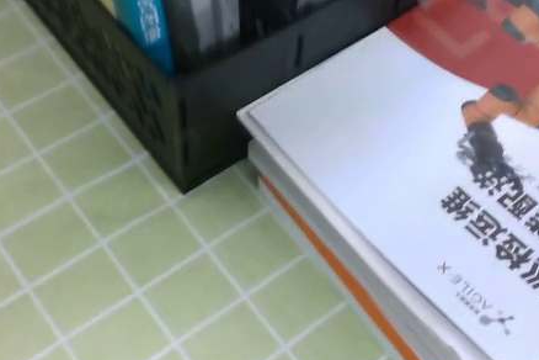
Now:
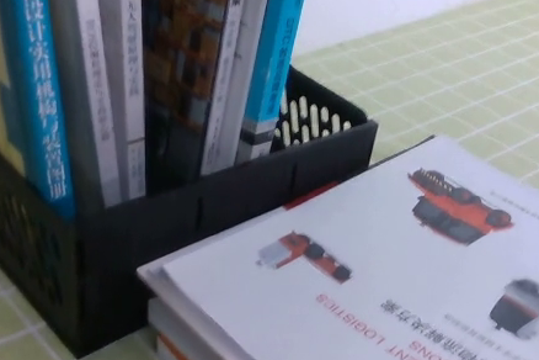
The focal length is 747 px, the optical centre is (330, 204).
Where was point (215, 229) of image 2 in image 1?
[315, 64]
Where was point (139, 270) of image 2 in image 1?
[239, 113]
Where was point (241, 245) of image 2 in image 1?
[344, 87]
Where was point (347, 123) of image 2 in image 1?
out of view
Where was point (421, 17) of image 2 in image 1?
out of view
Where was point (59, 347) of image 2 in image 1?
[164, 180]
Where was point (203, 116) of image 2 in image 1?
out of view
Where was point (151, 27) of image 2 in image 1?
out of view
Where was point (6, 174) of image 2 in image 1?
[95, 9]
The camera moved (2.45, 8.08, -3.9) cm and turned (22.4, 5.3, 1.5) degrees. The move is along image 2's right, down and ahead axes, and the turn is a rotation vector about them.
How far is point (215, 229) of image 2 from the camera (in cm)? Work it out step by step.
Match in image 1: (315, 64)
Lens distortion: small
Corrected for the turn = (315, 64) rotated by (-22.4, -5.3, -1.5) degrees = (245, 361)
Parallax in y = 361 - 229 = 132 px
Pixels from centre = 361 - 204 = 157 px
Depth = (focal length * move down - pixels from centre * move ahead) / parallax = (747 * 8.08 - 157 * (-3.9)) / 132 = (6035.76 - (-612.3)) / 132 = 6648.06 / 132 = 50.4 cm
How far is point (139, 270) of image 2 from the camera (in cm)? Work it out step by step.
Match in image 1: (239, 113)
Lens distortion: small
Corrected for the turn = (239, 113) rotated by (-22.4, -5.3, -1.5) degrees = (165, 415)
Parallax in y = 415 - 270 = 145 px
Pixels from centre = 415 - 204 = 211 px
Depth = (focal length * move down - pixels from centre * move ahead) / parallax = (747 * 8.08 - 211 * (-3.9)) / 145 = (6035.76 - (-822.9)) / 145 = 6858.66 / 145 = 47.3 cm
